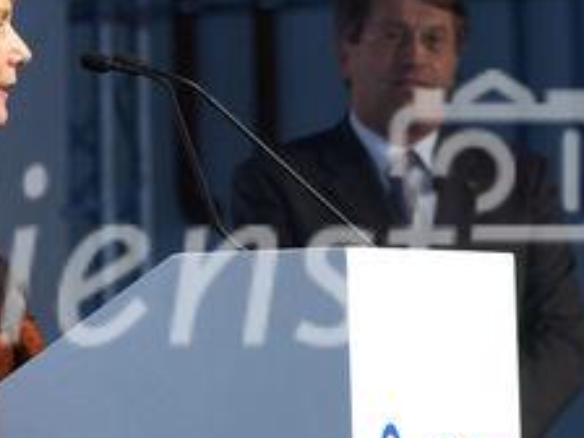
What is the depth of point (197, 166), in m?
5.379
